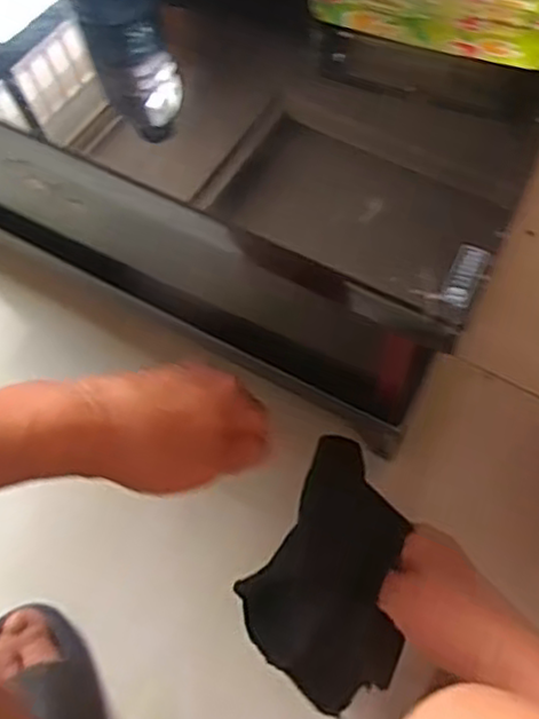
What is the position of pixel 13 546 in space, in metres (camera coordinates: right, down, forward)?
(-0.235, 0.156, 0.786)

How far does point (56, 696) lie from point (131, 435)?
0.362m

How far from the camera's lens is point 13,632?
68.8cm

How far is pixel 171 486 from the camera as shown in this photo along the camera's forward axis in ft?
1.290

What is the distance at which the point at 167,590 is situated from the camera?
0.840 meters

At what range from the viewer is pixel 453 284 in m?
0.302

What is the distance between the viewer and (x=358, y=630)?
52.7 centimetres

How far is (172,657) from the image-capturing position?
2.685ft

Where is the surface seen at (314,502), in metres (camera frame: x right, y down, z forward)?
(0.036, 0.090, 0.556)

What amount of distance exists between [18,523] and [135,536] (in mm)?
115

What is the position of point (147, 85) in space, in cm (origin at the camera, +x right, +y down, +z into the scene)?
(-9.1, -20.3, 50.5)

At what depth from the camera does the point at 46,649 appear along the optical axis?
27.13 inches

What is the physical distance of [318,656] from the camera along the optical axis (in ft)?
1.719

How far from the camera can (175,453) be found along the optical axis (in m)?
0.383
